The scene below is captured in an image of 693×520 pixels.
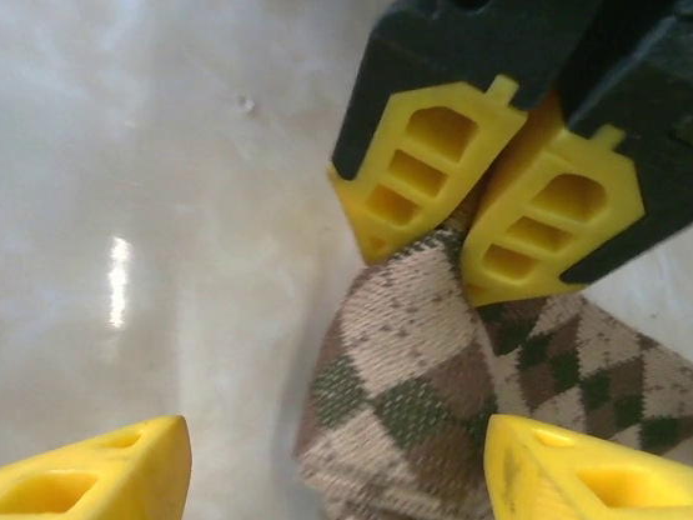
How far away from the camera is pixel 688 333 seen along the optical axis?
8.30 inches

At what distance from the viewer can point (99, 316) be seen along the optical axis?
10.6cm

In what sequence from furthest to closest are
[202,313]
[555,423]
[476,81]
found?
[555,423]
[202,313]
[476,81]

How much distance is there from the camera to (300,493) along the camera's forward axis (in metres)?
0.120

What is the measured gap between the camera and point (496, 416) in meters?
0.090

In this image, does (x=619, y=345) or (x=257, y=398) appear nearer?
(x=257, y=398)

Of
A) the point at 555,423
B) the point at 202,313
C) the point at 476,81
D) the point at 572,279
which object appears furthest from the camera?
the point at 555,423

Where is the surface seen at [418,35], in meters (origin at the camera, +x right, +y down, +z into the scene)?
(0.010, -0.030, 0.065)

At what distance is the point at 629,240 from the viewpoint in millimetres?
80

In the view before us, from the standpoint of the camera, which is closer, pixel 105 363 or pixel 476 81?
pixel 476 81

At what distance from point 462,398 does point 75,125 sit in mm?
105

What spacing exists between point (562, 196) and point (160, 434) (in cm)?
7.7

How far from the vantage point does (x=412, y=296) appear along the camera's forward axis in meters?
0.100

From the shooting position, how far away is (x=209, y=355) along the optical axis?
4.56 inches

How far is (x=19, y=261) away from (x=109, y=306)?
20 millimetres

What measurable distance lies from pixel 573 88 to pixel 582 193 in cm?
2.0

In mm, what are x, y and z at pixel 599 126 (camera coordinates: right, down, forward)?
(33, -17, 65)

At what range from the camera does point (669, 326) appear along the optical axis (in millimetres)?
205

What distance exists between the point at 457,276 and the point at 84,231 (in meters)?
0.083

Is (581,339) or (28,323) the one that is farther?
(581,339)

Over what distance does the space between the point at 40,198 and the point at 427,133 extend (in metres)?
0.085

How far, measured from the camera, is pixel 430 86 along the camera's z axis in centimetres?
7.0

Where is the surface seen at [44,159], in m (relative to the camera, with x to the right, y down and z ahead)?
(-0.068, -0.023, 0.107)
